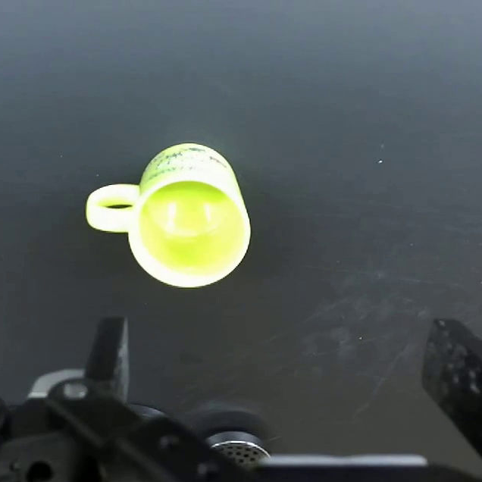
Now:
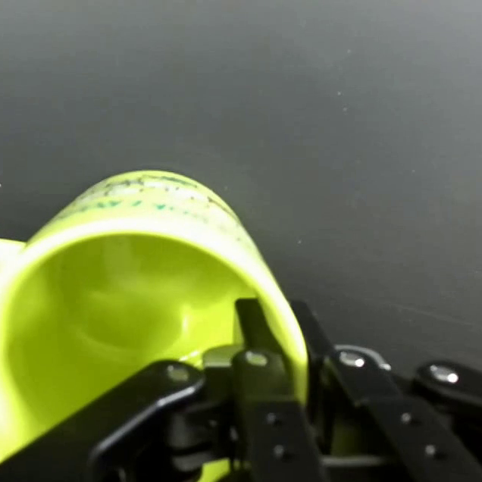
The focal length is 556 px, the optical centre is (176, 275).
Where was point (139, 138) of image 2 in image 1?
[158, 140]
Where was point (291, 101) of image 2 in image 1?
[223, 111]
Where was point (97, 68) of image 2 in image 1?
[133, 113]
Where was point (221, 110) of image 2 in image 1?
[192, 121]
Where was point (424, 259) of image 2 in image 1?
[299, 170]
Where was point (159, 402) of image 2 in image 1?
on the gripper
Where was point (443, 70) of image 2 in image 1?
[288, 84]
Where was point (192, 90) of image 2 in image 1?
[178, 114]
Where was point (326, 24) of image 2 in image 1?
[231, 75]
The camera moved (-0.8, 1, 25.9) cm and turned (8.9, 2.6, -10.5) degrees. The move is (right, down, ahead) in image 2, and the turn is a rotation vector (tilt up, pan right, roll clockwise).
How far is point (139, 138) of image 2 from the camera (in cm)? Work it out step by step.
Match in image 1: (158, 140)
Lens distortion: small
Corrected for the turn = (158, 140) rotated by (-8.9, -2.6, 10.5) degrees = (150, 225)
Disparity in y = 225 - 138 = 87 px
Pixels from centre = 225 - 275 = -50 px
Depth = (focal length · move down - pixels from centre · move ahead) / disparity = (556 · 1 - (-50) · 25.9) / 87 = (556 - (-1295)) / 87 = 1851 / 87 = 21.3 cm
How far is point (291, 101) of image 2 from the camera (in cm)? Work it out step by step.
Match in image 1: (223, 111)
Lens distortion: small
Corrected for the turn = (223, 111) rotated by (-8.9, -2.6, 10.5) degrees = (217, 210)
Disparity in y = 210 - 101 = 109 px
Pixels from centre = 210 - 275 = -65 px
Depth = (focal length · move down - pixels from centre · move ahead) / disparity = (556 · 1 - (-65) · 25.9) / 109 = (556 - (-1683.5)) / 109 = 2239.5 / 109 = 20.5 cm
